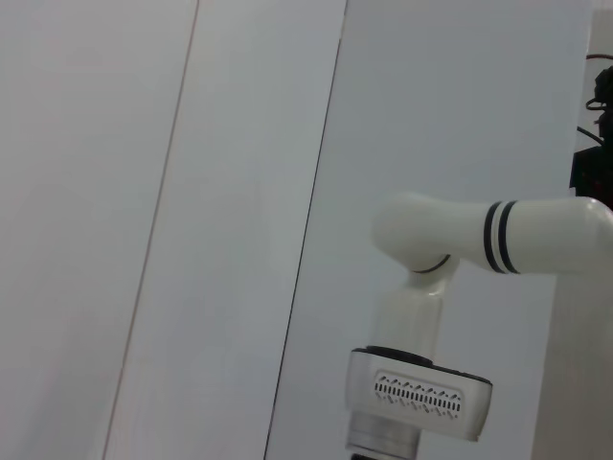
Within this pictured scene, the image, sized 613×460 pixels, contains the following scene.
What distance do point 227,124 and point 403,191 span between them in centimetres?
32.0

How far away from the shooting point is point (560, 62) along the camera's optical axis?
33.27 inches

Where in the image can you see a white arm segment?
(460,241)

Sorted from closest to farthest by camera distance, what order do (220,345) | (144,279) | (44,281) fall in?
1. (44,281)
2. (144,279)
3. (220,345)

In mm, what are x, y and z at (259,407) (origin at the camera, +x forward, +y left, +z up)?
(871, 61, -260)

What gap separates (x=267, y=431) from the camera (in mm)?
905

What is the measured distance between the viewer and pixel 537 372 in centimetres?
82.4

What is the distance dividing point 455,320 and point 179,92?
512 millimetres

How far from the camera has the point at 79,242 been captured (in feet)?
1.720

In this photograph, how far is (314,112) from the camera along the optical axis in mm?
916

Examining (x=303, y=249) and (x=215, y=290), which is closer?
(x=215, y=290)

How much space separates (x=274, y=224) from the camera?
84.9cm

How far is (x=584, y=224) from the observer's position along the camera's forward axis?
0.448 metres

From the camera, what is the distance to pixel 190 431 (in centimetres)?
71.9

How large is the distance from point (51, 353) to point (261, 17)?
18.67 inches

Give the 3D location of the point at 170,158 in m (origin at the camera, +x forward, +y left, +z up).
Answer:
(0.622, 0.138, 0.079)

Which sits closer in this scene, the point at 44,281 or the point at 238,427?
the point at 44,281
